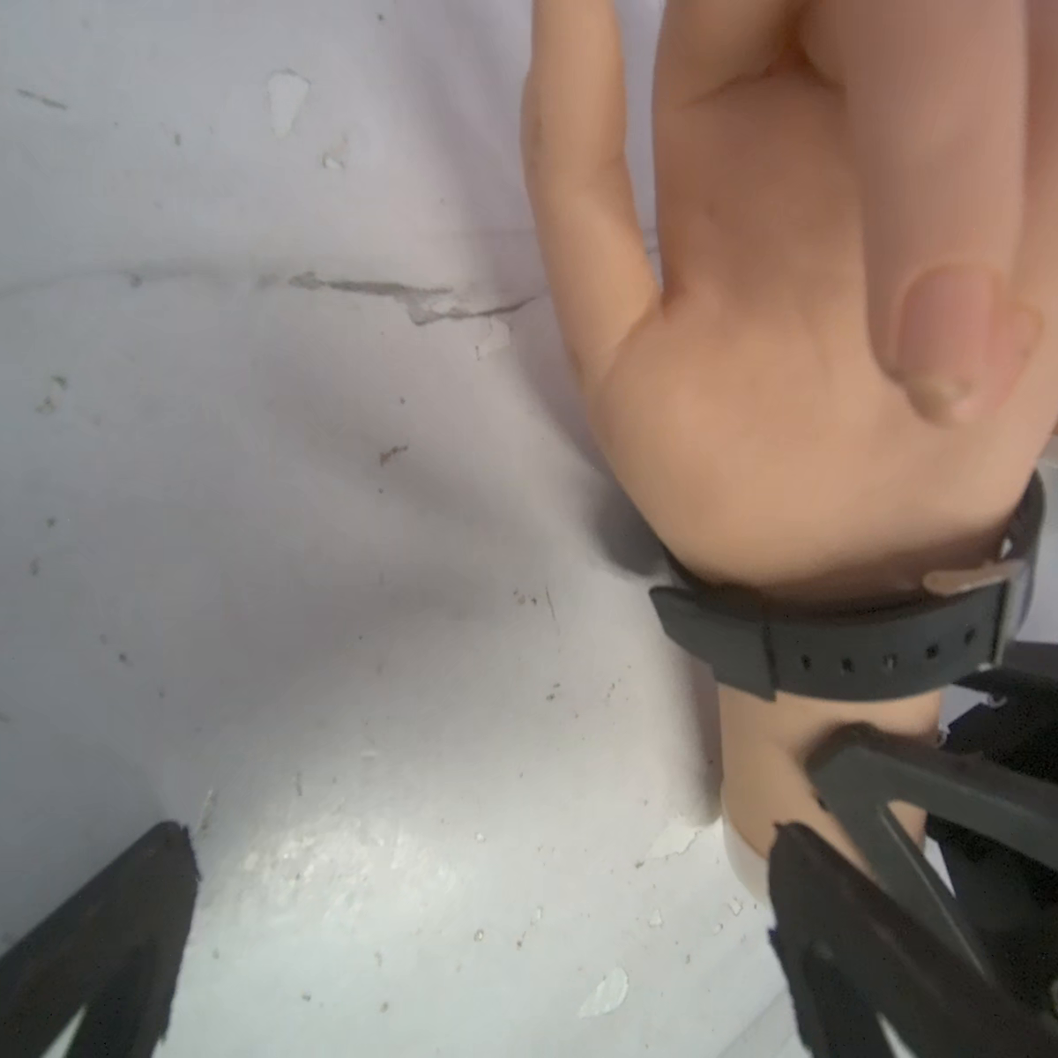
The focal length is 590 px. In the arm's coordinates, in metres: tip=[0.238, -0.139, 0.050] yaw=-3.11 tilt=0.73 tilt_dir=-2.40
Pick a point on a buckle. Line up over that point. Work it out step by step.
Buckle: pixel (974, 578)
Where the gripper would land: (395, 778)
Error right in the picture ≈ 0.079 m
Error up in the picture ≈ 0.041 m
Picture right, in the arm's axes = (cos(yaw), sin(yaw)) = (cos(-3.11), sin(-3.11)) = (-1.000, -0.032)
Picture up, in the arm's axes = (-sin(yaw), cos(yaw)) = (0.032, -1.000)
Move = error right · picture right + error up · picture up = 0.079 · (-1.000, -0.032) + 0.041 · (0.032, -1.000) = (-0.078, -0.044) m
Goal = tip + move = (0.238, -0.139) + (-0.078, -0.044) = (0.160, -0.183) m
Distance to move = √((-0.078)² + (-0.044)²) = 0.090 m
Already lined up (within 0.02 m)? 0.090 ≥ 0.02, so no
